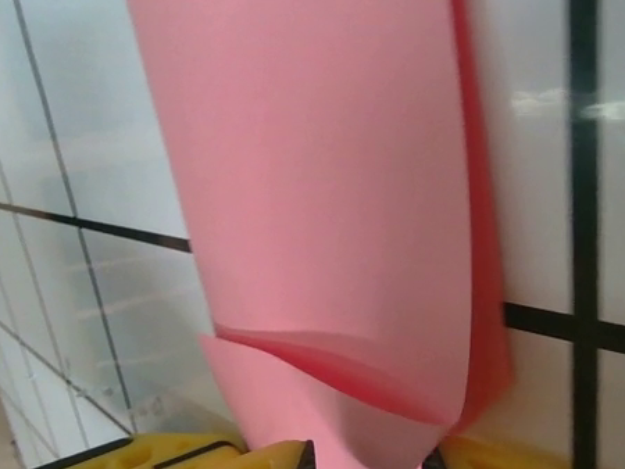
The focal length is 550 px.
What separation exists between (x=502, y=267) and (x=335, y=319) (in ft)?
0.12

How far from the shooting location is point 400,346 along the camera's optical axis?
93 millimetres

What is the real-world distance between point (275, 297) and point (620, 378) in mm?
73

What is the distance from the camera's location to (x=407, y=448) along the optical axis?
97 millimetres

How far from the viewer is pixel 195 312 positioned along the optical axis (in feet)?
0.53

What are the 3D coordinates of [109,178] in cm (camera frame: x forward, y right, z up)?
(18.4, -6.5, 1.8)

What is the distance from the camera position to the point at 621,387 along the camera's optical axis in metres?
0.07

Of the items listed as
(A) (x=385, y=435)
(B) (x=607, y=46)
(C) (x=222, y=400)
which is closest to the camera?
(B) (x=607, y=46)

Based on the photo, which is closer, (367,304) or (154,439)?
(367,304)

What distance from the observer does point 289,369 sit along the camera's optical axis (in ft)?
0.40

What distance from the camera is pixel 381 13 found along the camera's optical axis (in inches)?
3.24

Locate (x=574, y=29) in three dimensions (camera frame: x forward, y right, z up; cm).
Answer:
(6.2, 3.0, 2.4)

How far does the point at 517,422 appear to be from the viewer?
8.2 centimetres

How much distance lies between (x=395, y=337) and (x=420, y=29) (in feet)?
0.16

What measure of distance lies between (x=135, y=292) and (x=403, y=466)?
0.13 meters

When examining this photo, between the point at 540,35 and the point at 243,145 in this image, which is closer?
the point at 540,35

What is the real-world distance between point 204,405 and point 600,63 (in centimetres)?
15.3

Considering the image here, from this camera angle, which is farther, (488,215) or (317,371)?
(317,371)

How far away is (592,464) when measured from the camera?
74 mm

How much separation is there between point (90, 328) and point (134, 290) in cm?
6.9

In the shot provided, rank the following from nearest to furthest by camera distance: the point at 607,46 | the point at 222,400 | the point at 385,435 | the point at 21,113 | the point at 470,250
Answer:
the point at 607,46 → the point at 470,250 → the point at 385,435 → the point at 222,400 → the point at 21,113

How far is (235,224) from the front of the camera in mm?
128

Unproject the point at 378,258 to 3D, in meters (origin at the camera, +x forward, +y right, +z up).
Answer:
(0.093, 0.011, -0.004)
